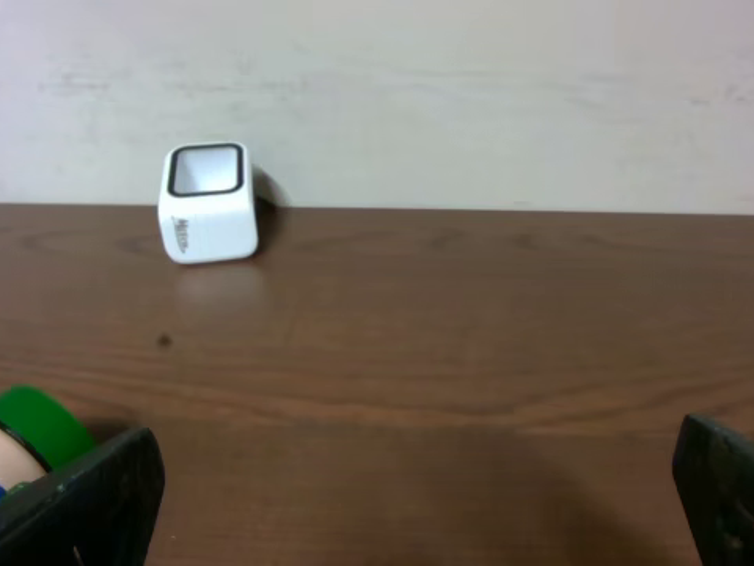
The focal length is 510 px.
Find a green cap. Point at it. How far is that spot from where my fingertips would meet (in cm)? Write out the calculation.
Where the fingertips would meet: pixel (407, 468), depth ~ 9.5 cm
Green cap: pixel (24, 409), depth ~ 24.3 cm
Ahead = object depth - fingertip depth = 24.3 - 9.5 = 14.8 cm
Right of the fingertips ~ -18.5 cm
Down from the fingertips ~ 2.7 cm
Distance = sqrt(ahead**2 + right**2 + down**2) = sqrt(14.8**2 + (-18.5)**2 + 2.7**2) = 23.8 cm
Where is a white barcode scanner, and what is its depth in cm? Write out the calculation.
Pixel: (204, 197)
Opposite edges: (157, 207), (252, 198)
Apparent size = sqrt((252 - 157)**2 + (207 - 198)**2) = 95 px
Physical size ~ 8.6 cm
Distance = focal length * physical size / apparent size = 510 * 8.6 / 95 = 46.2 cm
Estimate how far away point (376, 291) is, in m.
0.451
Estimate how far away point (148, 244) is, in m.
0.534
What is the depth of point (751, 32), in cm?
47.9
